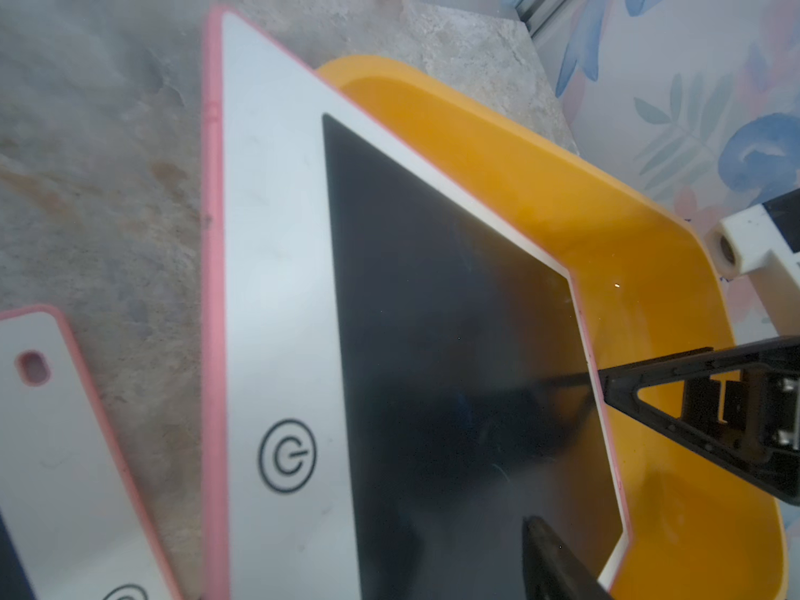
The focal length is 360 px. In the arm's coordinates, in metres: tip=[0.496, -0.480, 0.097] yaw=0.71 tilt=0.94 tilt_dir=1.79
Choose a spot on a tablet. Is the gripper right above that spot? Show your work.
Tablet: at (399, 425)
Where the gripper would land: (408, 532)
Error right in the image ≈ -0.009 m
Error up in the image ≈ 0.025 m
Image right, in the arm's axes = (cos(yaw), sin(yaw)) = (cos(0.71), sin(0.71)) = (0.758, 0.652)
Image up, in the arm's axes = (-sin(yaw), cos(yaw)) = (-0.652, 0.758)
Move = error right × image right + error up × image up = -0.009 × (0.758, 0.652) + 0.025 × (-0.652, 0.758) = (-0.023, 0.013) m
Target = tip + move = (0.496, -0.480) + (-0.023, 0.013) = (0.473, -0.467) m
Length of the move = √((-0.023)² + 0.013²) = 0.026 m
Lined up (within 0.02 m)? 0.026 ≥ 0.02, so no
